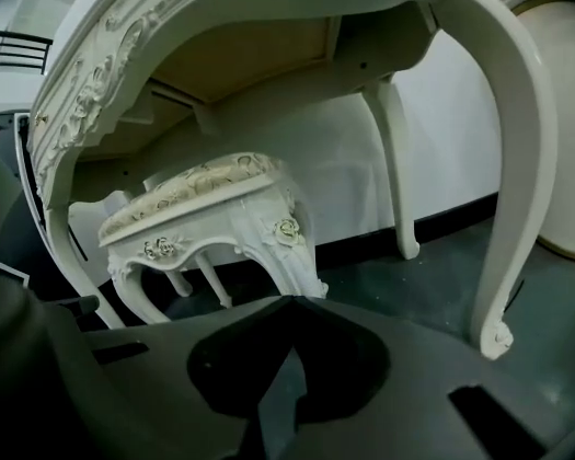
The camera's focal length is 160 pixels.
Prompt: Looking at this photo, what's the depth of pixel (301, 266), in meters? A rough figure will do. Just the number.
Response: 0.16

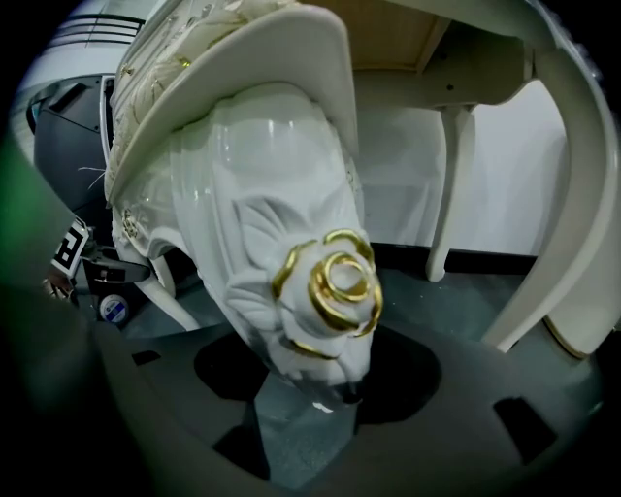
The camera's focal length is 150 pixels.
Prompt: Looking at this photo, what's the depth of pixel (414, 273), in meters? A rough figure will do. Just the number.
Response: 0.49

